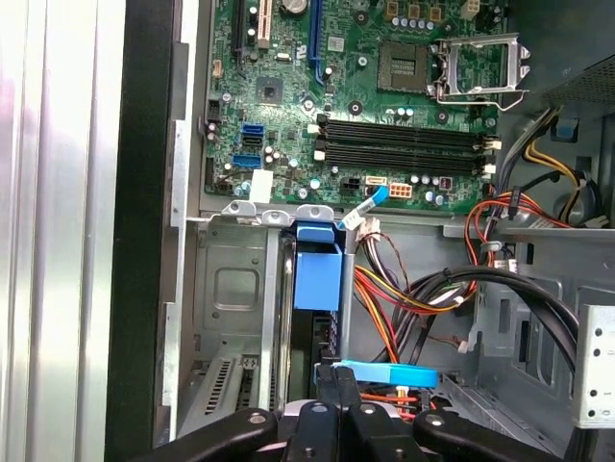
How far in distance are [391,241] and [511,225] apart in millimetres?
95

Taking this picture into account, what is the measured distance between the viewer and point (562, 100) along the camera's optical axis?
0.974 feet

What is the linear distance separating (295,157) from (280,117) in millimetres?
34

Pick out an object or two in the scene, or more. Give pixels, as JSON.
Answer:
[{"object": "flat blue cable", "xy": [384, 373]}]

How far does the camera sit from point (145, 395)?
153mm

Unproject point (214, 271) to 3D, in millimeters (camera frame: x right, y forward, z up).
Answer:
(-78, 321, -30)

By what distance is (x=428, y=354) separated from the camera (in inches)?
13.36

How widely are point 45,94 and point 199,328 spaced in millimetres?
231

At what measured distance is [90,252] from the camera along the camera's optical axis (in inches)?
12.49

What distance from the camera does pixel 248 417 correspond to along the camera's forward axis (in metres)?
0.104

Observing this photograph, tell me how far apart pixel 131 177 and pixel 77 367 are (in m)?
0.249

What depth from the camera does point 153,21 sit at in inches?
5.85

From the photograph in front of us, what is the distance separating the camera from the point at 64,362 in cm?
31.8

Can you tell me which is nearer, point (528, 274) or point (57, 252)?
point (528, 274)

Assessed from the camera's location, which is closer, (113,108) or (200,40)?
(200,40)

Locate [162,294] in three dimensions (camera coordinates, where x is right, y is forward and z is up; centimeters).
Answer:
(-5.9, 15.5, -2.4)

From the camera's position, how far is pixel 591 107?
1.026 feet

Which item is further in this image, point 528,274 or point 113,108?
point 113,108
